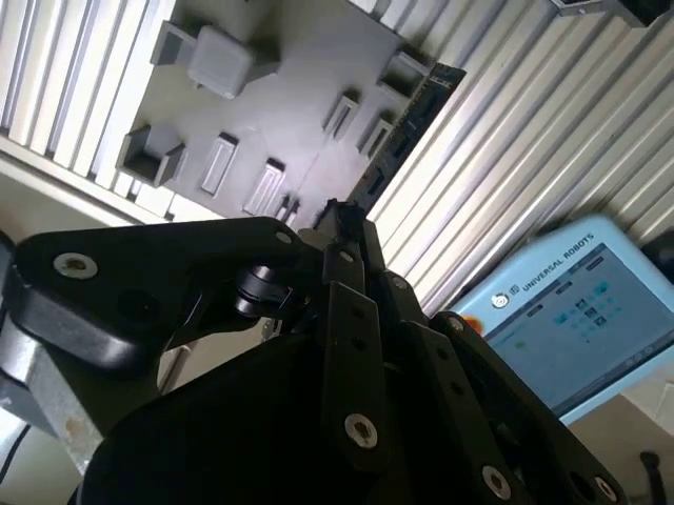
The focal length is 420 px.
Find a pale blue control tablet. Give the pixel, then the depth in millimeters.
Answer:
[569, 317], 429 millimeters

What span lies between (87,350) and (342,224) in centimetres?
9.5

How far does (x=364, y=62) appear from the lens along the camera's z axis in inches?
13.54

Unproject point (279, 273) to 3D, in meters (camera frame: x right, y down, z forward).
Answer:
(-0.014, 0.005, 0.106)

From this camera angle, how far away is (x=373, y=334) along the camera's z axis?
8.8 cm

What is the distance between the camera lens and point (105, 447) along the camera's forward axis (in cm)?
5.2

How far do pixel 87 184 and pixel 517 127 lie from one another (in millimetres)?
407

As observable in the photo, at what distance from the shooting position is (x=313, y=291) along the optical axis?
10.8cm

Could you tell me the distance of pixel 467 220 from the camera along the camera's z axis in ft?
1.356

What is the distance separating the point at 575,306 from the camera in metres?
0.423

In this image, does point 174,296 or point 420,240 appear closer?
point 174,296

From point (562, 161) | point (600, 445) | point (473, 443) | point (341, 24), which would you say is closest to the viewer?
point (473, 443)

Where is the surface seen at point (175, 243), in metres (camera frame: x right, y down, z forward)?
(-0.034, -0.002, 0.089)

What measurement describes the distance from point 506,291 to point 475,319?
0.136ft

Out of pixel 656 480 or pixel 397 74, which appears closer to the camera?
pixel 397 74

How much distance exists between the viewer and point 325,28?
0.333 m

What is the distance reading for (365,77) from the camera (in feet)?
1.144

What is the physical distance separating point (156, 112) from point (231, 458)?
369 millimetres
